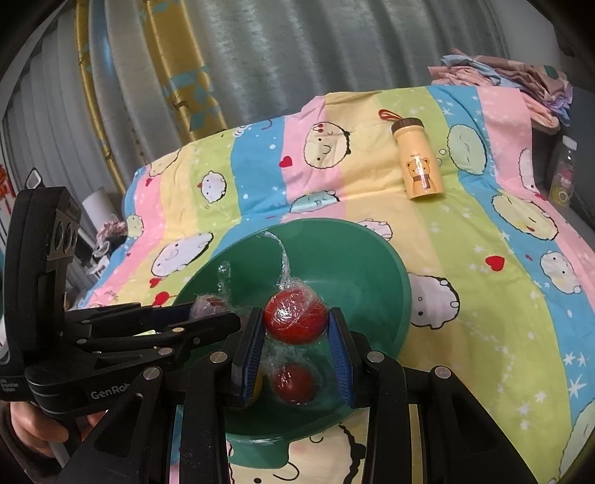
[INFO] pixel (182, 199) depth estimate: 535 mm
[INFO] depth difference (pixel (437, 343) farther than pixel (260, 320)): 51 mm
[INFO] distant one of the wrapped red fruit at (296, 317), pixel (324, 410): pixel (324, 410)
